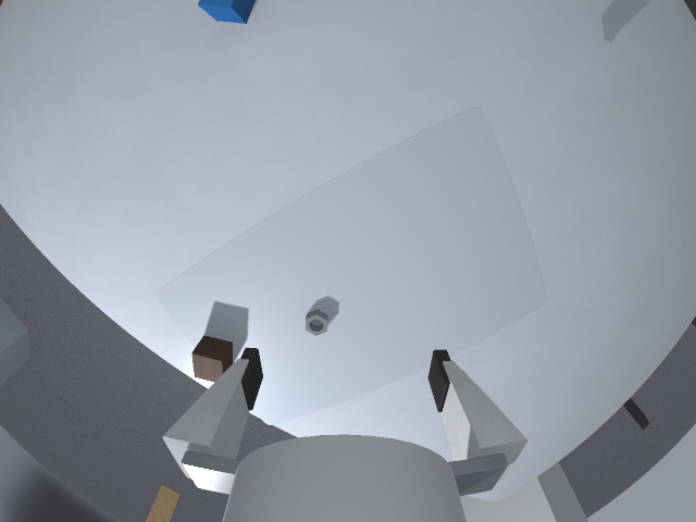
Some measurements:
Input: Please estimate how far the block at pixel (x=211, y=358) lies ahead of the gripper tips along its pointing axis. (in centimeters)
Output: 9.2cm
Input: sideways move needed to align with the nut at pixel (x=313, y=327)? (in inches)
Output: 1.2in left
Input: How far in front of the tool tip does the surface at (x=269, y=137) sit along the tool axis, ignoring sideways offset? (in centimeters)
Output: 12.4cm
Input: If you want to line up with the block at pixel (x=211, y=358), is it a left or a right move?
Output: Left
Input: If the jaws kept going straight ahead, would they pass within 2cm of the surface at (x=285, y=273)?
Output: No
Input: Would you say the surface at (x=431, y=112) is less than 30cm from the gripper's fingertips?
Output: Yes
